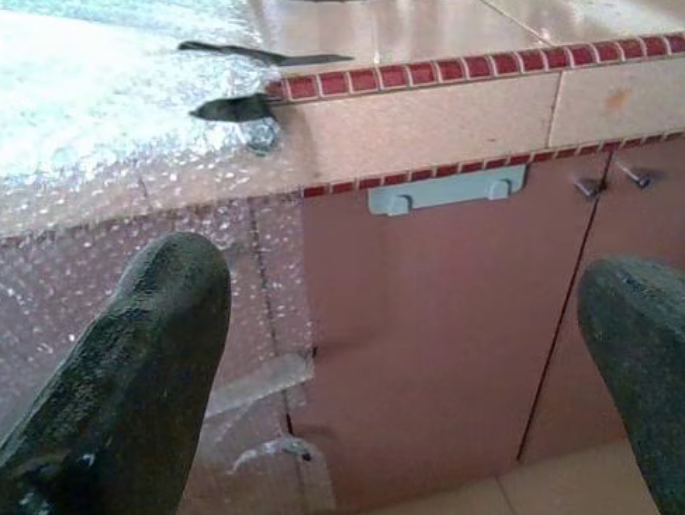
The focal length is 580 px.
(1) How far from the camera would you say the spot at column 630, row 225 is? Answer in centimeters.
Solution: 58.7 centimeters.
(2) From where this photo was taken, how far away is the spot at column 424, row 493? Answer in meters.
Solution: 0.881 meters.
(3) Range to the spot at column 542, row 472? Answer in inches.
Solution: 35.7 inches.
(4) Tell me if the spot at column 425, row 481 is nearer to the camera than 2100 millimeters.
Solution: Yes.
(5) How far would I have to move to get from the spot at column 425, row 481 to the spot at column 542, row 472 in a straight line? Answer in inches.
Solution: 8.0 inches.
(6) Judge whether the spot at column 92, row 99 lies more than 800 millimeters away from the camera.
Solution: No.
